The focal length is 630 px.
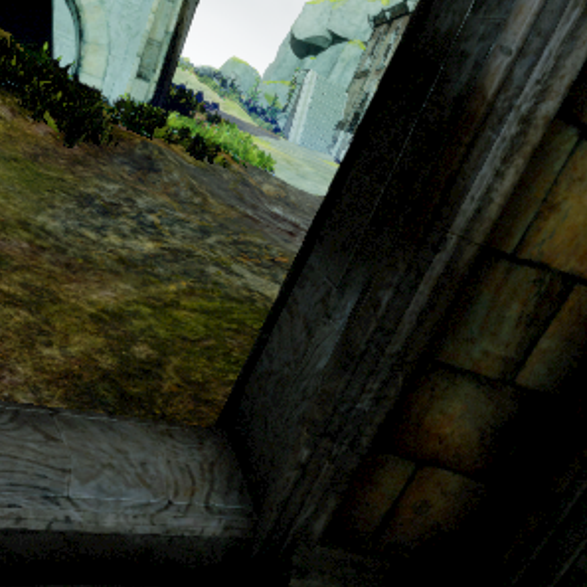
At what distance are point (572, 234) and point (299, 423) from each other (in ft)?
3.59

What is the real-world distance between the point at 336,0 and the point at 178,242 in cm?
4253

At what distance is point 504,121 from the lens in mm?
1926

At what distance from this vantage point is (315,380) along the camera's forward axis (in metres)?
2.28

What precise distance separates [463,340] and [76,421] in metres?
1.50

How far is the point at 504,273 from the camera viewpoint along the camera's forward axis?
2124 millimetres

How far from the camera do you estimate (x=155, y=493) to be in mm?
2232

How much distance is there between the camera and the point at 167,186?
28.1 feet

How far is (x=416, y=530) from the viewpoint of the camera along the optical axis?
8.03ft

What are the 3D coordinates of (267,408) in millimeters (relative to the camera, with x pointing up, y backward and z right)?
(-476, -2562, -111)

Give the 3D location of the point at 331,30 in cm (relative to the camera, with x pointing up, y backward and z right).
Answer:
(1734, -4417, 230)

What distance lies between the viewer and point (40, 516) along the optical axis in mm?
1894

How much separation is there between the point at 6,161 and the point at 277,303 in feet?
17.1

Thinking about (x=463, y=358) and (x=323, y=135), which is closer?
(x=463, y=358)

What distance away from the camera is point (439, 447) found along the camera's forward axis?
233 centimetres

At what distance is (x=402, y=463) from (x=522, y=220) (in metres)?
0.93

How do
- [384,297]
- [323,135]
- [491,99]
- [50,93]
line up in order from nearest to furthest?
[491,99] → [384,297] → [50,93] → [323,135]

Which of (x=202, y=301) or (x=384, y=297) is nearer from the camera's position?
(x=384, y=297)

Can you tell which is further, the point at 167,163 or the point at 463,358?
the point at 167,163

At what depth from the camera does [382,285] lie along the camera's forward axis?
6.71 feet

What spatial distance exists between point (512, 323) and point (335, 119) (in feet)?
118

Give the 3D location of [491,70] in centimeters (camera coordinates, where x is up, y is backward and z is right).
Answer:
(61, -188, 54)

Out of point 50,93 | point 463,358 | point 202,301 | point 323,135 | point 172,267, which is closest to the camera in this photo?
point 463,358
